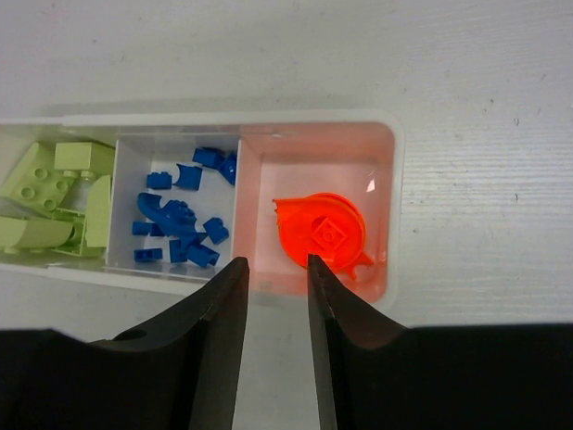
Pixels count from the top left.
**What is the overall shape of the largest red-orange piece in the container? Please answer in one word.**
Round

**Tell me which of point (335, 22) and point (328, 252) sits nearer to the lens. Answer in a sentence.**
Looking at point (335, 22) and point (328, 252), the camera sits closer to point (328, 252).

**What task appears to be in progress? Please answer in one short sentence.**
The gripper appears to be sorting plastic pieces by colour into compartments, or picking them out.

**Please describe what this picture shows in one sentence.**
A pale, divided container holding light green, blue and red-orange plastic pieces in separate compartments rests on a light surface, with two dark gripper fingers in the foreground.

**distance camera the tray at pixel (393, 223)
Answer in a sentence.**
The tray at pixel (393, 223) has a depth from the camera of 167 millimeters.

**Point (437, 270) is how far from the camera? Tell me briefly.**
Looking through the camera, point (437, 270) is about 219 millimeters away.

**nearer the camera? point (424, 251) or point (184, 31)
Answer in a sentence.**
When point (424, 251) and point (184, 31) are compared by distance to the camera, the closer is point (424, 251).

